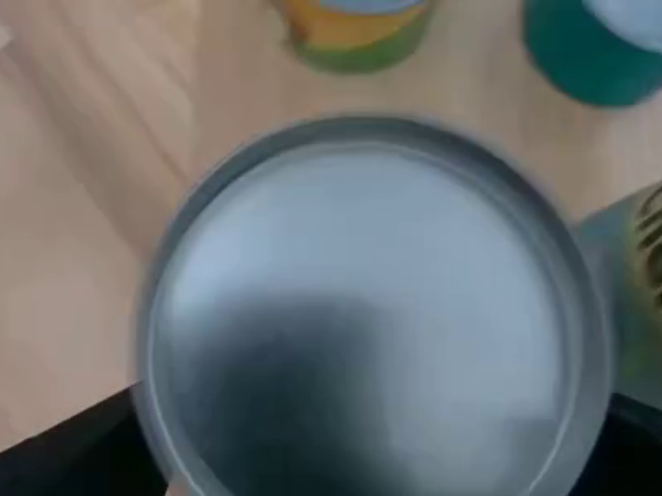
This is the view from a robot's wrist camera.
What's the distance from the claw tips to the silver-topped can at [369, 336] in metres? Tell me briefly.
About 0.029 metres straight-line.

